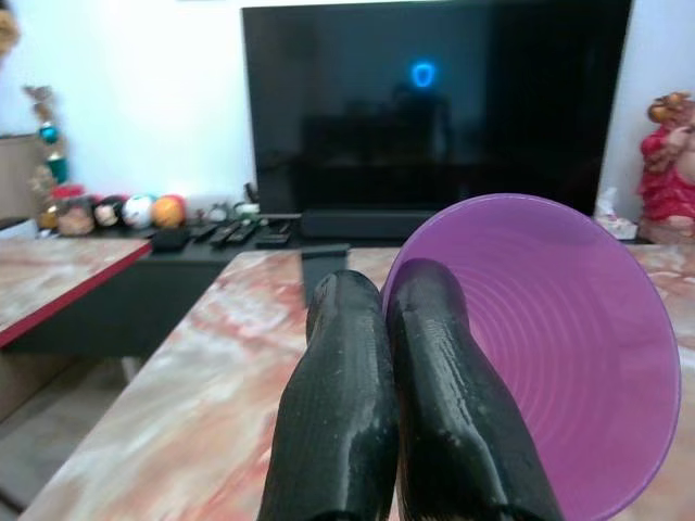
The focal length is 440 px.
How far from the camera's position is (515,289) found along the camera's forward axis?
0.131 m

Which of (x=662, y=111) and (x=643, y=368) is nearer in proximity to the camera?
(x=643, y=368)

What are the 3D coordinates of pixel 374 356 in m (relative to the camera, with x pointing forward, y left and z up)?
(0.068, -0.004, -0.015)

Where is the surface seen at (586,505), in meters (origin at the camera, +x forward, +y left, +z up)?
(0.093, -0.051, -0.053)

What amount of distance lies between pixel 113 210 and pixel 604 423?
1.727 metres

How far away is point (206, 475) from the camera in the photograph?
32.9 centimetres

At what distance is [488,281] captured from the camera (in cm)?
13.3

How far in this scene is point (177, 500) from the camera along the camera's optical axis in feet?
1.012

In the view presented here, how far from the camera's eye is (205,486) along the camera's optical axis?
319 mm

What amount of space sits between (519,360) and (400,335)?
0.074 m

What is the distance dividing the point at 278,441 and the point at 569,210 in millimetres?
87

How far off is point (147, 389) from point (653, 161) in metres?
1.407

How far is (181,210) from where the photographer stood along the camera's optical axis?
157.1 centimetres

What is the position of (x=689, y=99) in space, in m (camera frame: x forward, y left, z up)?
(1.290, -1.013, 0.483)

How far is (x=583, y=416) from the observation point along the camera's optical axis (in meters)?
0.113

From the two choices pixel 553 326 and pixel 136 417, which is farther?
pixel 136 417

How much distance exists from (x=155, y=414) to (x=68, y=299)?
1.289 ft

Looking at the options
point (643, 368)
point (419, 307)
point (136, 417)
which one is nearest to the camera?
point (419, 307)

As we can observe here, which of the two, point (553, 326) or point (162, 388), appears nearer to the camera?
point (553, 326)

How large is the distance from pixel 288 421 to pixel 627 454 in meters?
0.082

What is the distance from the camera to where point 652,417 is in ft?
0.324

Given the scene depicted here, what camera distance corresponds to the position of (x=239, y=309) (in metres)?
0.594

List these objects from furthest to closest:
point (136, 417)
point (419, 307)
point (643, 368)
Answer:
point (136, 417) → point (643, 368) → point (419, 307)
